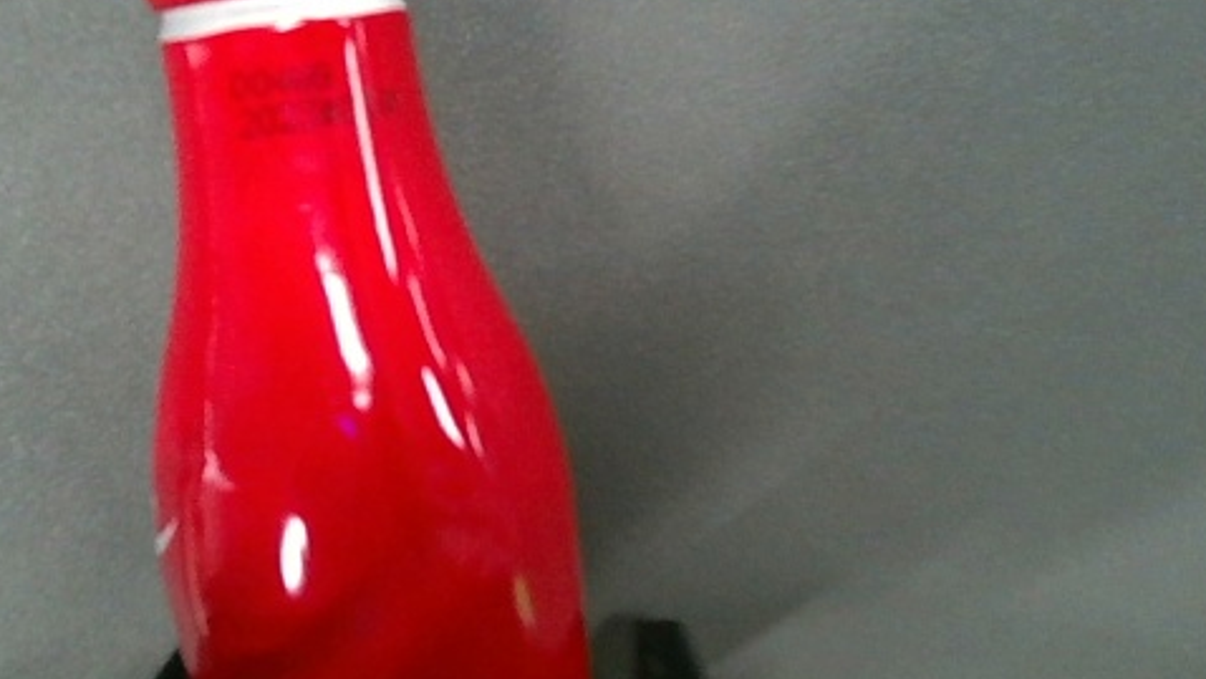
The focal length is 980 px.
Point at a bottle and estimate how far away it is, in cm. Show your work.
Pixel: (351, 402)
Edges: (162, 380), (529, 347)
Size in pixels = √((529 − 162)² + (380 − 347)²) = 368 px
Real size ≈ 4.3 cm
Depth = focal length × real size / size in pixels = 980 × 4.3 / 368 = 11.5 cm
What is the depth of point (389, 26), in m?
0.108
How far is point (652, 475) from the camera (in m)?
0.151
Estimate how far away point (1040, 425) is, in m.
0.153
